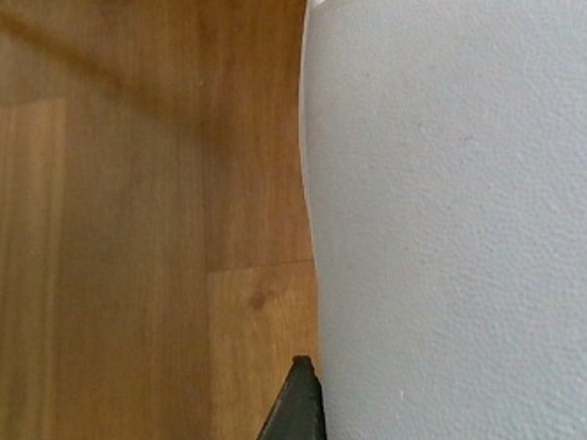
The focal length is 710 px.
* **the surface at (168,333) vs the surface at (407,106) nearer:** surface at (407,106)
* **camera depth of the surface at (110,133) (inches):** 21.8
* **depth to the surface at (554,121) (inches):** 2.5
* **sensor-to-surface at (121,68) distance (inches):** 22.3
